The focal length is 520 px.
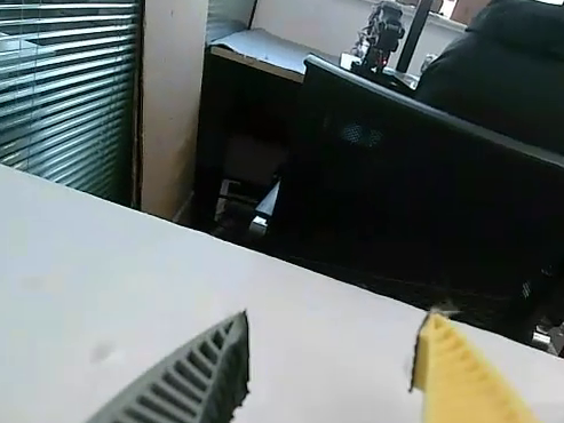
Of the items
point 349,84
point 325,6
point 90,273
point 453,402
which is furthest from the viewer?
point 325,6

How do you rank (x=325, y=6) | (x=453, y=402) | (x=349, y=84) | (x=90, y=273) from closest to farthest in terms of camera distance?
(x=453, y=402) < (x=90, y=273) < (x=349, y=84) < (x=325, y=6)

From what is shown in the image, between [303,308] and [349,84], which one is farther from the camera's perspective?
[349,84]

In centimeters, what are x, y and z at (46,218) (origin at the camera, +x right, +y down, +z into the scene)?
(-22.6, 0.7, 49.9)

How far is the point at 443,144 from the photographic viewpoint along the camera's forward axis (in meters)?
0.71

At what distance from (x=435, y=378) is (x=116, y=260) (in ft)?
1.32

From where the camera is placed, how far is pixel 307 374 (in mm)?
386

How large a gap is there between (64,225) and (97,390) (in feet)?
0.69

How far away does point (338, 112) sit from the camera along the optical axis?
742 millimetres

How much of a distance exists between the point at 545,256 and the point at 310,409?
58.2cm

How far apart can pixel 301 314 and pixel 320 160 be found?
383mm

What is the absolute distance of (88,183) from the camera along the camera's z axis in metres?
1.17

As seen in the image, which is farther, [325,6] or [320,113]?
[325,6]

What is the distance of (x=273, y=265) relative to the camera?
501 millimetres

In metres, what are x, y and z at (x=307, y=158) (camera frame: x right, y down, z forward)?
(0.039, -0.081, 0.791)

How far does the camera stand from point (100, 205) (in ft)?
1.77

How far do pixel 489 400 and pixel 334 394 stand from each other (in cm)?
29.7

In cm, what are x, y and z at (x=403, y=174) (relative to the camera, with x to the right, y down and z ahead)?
(17.6, -5.4, 75.1)

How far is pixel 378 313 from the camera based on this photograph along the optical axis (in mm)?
468

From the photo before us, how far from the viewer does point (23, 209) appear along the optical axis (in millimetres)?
505

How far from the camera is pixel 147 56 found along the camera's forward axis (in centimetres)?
127.4

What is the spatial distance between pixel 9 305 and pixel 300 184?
1.675 feet
